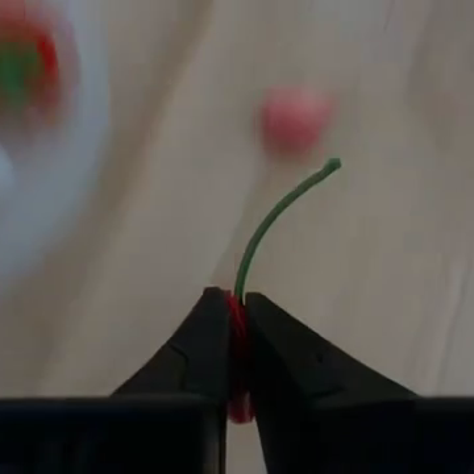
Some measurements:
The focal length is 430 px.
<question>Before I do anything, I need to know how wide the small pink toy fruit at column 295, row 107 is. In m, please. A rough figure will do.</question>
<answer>About 0.03 metres across.</answer>
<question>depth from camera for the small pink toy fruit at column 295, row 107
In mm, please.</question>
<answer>177 millimetres from the camera.</answer>
